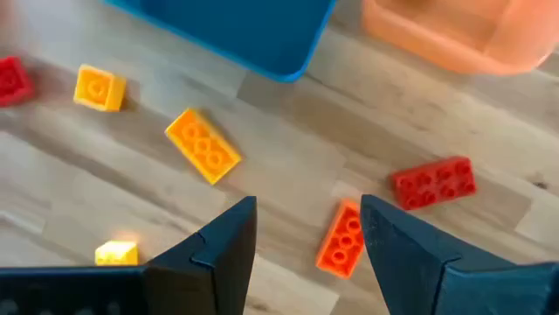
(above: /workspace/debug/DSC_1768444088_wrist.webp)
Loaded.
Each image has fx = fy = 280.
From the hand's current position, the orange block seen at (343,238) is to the right.
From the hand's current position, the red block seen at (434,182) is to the right.
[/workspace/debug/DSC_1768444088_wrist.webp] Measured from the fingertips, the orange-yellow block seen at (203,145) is 0.170m away.
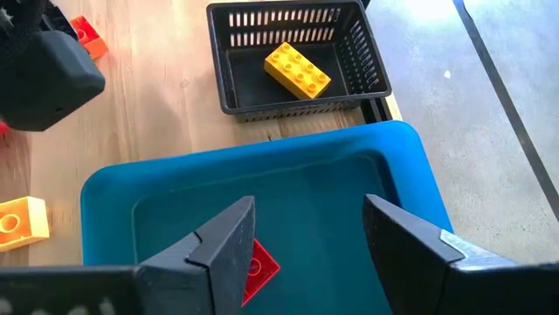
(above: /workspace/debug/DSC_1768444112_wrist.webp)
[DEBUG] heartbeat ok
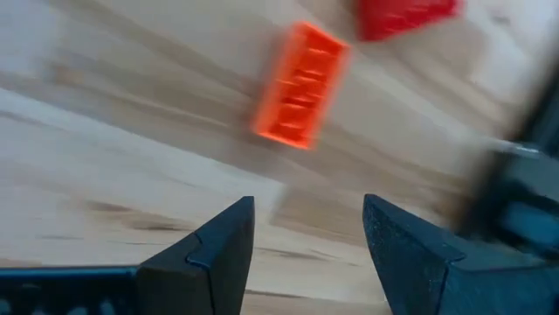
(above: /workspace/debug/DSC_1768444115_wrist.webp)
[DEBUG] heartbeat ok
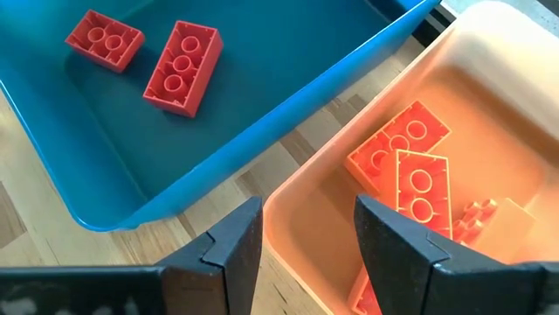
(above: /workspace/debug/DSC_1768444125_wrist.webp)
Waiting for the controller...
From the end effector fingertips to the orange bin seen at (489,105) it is 0.182m.
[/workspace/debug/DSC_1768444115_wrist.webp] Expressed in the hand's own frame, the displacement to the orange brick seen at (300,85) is 0.001m to the left, 0.038m up and 0.070m forward.
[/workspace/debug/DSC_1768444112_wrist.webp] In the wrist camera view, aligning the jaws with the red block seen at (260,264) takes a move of 0.030m to the left and 0.106m down.
